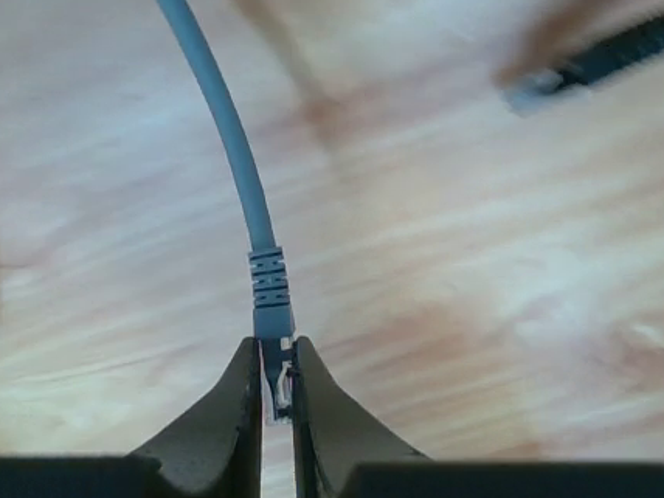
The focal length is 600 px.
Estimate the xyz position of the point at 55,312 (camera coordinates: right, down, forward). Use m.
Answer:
(-0.106, 0.024, 0.222)

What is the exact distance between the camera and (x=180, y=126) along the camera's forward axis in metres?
0.180

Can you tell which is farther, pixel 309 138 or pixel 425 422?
pixel 425 422

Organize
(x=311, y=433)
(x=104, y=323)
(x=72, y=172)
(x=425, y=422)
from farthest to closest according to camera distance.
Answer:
1. (x=425, y=422)
2. (x=104, y=323)
3. (x=72, y=172)
4. (x=311, y=433)

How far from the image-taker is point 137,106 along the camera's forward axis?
176 mm

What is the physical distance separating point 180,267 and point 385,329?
0.080m

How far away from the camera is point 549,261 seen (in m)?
0.211

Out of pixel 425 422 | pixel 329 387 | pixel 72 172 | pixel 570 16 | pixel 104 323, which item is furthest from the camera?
pixel 425 422

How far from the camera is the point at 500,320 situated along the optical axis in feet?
0.743

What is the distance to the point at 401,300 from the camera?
0.723ft

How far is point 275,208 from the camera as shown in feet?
0.646

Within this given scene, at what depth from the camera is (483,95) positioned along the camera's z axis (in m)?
0.177

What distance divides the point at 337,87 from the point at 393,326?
3.74 inches

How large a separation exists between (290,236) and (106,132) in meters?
0.067

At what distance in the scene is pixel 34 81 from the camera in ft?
0.558

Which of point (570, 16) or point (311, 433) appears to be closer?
point (311, 433)

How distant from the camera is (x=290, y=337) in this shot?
0.448 ft

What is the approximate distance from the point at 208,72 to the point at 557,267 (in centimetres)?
13.9

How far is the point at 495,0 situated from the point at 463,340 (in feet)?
0.400

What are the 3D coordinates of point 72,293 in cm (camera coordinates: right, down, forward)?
(-9.7, 1.7, 21.7)

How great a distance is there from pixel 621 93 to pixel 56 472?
18.4 cm

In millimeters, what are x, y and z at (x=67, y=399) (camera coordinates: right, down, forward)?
(-115, 66, 251)

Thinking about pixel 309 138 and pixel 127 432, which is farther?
pixel 127 432
